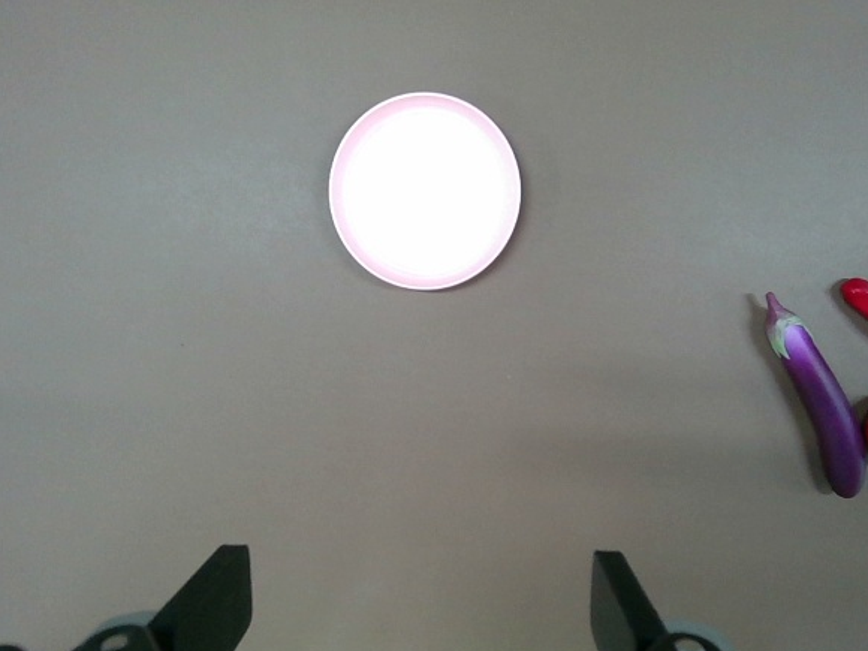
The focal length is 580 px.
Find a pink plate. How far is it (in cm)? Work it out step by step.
Position in the image: (425, 172)
Edge pixels: (425, 93), (425, 289)
Size in pixels = 289 - 93 = 196 px
Physical size ≈ 19.8 cm
Depth = focal length · physical size / size in pixels = 580 · 19.8 / 196 = 58.6 cm
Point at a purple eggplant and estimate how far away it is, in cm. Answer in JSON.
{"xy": [814, 380], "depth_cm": 60.9}
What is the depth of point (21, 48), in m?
0.606
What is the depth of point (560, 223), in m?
0.625
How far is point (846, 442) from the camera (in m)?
0.621
